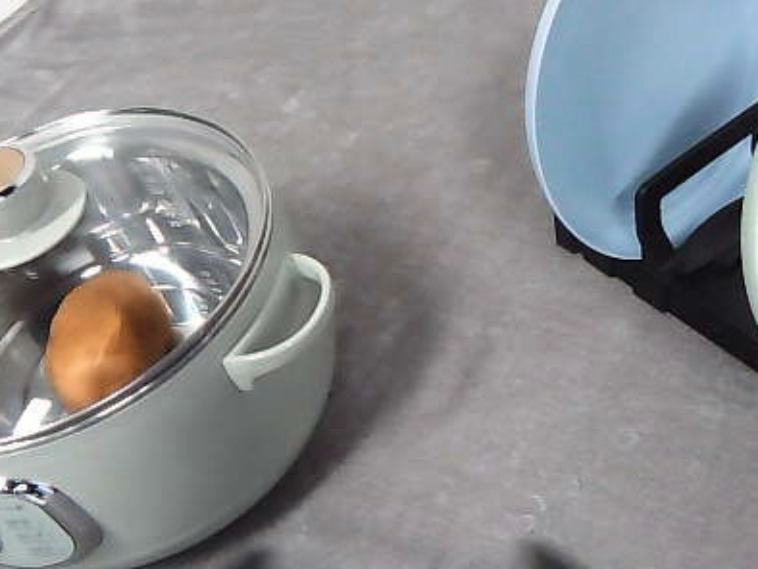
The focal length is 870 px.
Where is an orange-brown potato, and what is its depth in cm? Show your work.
Location: (114, 329)
Edges: (45, 368), (161, 300)
Apparent span = sqrt((161 - 45)^2 + (368 - 300)^2) = 134 px
Physical span ≈ 7.4 cm
Depth = focal length * physical span / apparent span = 870 * 7.4 / 134 = 48.0 cm
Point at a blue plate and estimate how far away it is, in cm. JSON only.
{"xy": [674, 22], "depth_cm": 49.2}
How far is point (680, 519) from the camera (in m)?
0.44
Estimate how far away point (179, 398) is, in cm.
39.8
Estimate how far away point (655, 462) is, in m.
0.46
